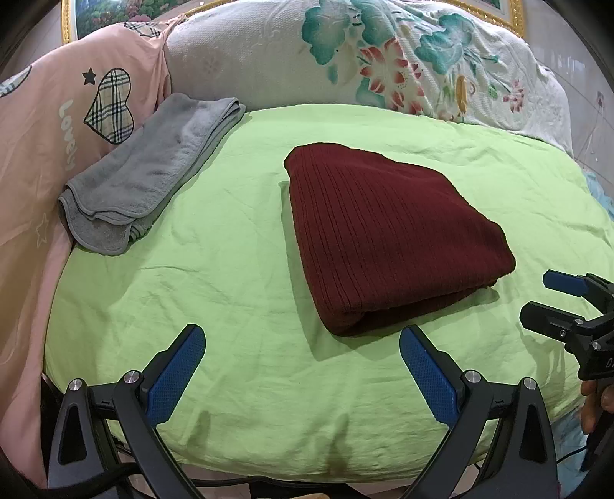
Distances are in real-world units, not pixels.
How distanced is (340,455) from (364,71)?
2.383ft

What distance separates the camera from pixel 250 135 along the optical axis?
47.8 cm

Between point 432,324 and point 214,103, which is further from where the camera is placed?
point 214,103

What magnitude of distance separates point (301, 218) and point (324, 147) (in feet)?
0.454

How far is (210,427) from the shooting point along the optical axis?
15.7cm

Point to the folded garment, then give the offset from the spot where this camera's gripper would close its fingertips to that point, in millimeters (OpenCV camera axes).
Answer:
(388, 238), offset (76, -51, 70)

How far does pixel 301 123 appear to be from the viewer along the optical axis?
19.28 inches

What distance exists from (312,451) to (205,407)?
0.100 metres

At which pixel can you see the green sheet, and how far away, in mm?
(230,276), 258 mm

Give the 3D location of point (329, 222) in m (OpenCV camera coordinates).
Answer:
(0.025, -0.032, 0.214)

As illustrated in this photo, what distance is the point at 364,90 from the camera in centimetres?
50.6

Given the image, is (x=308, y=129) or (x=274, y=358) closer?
(x=274, y=358)

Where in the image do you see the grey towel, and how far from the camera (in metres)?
(150, 173), 0.360 metres

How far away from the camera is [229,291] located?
9.66 inches

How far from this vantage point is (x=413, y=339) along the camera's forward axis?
0.321ft

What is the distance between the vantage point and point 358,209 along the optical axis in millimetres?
219

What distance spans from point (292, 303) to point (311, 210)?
9.4 centimetres

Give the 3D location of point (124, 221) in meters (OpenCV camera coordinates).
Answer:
(-0.273, -0.054, 0.286)

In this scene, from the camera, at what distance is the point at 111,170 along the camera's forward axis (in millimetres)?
375

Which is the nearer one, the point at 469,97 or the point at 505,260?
the point at 505,260
